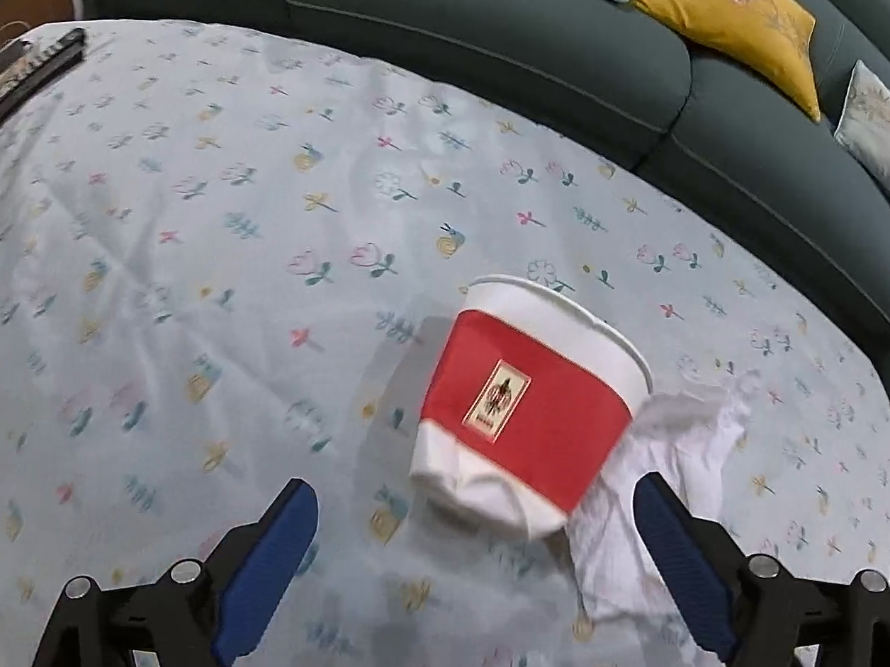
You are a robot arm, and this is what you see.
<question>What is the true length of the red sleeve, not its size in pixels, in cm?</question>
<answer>Somewhere around 7.2 centimetres.</answer>
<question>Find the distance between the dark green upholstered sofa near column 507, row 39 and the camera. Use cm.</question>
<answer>Its depth is about 52.3 centimetres.</answer>
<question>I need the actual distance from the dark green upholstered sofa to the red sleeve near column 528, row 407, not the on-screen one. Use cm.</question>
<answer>Around 61.3 centimetres.</answer>
